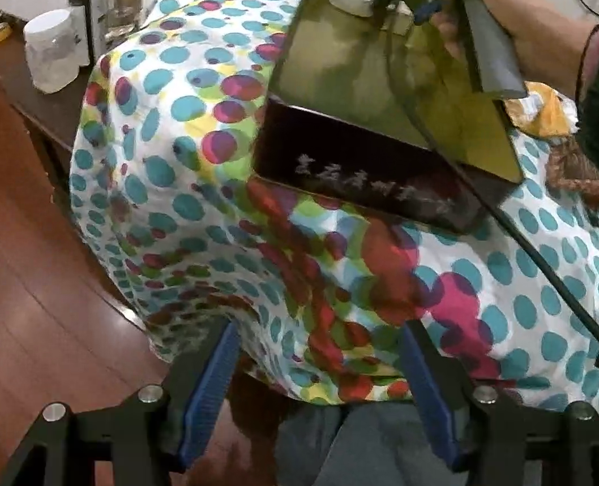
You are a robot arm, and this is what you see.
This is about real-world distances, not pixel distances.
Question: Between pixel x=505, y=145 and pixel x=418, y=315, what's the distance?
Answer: 4.8 in

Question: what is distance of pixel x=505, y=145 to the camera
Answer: 7.3 in

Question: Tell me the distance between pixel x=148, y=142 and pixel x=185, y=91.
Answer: 1.7 in

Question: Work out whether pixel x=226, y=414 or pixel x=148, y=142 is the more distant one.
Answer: pixel x=226, y=414

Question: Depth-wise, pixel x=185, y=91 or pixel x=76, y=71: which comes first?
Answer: pixel x=185, y=91

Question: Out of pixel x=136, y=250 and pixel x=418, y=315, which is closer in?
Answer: pixel x=418, y=315

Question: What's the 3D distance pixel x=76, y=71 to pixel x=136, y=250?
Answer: 13.0 in

